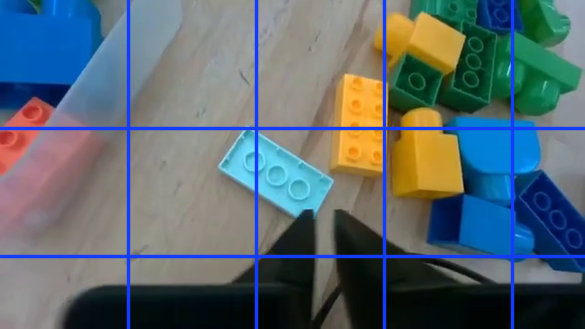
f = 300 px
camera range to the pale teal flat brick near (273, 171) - 183mm
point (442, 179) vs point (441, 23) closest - point (442, 179)
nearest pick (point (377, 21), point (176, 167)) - point (176, 167)
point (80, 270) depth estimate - 159mm
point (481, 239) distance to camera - 179mm
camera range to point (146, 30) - 173mm
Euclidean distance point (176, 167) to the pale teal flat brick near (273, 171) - 60mm
